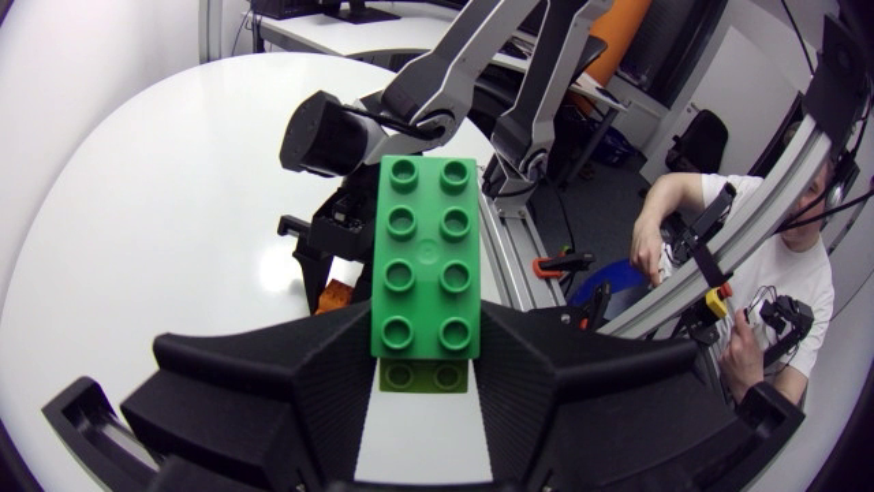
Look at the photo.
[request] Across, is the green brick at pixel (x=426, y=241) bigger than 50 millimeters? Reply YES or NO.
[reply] NO
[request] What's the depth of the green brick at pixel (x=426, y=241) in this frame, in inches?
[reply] Maybe 3.7 inches.
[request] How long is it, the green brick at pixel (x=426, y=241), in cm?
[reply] 6.4 centimeters, roughly.
